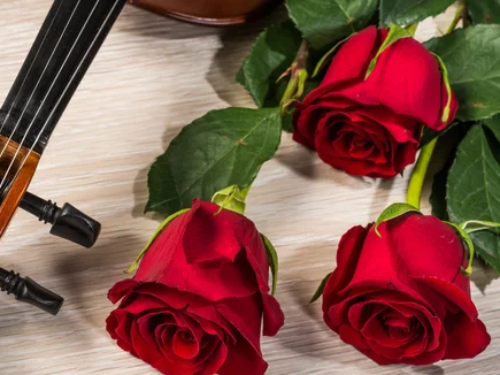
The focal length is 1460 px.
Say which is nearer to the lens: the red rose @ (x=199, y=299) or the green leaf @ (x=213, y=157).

red rose

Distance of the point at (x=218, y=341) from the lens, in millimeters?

573

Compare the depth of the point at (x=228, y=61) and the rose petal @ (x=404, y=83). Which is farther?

point at (x=228, y=61)

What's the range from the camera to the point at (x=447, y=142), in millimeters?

688

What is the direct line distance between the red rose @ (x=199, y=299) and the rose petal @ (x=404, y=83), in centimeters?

13.7

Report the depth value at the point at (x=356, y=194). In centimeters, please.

67.8

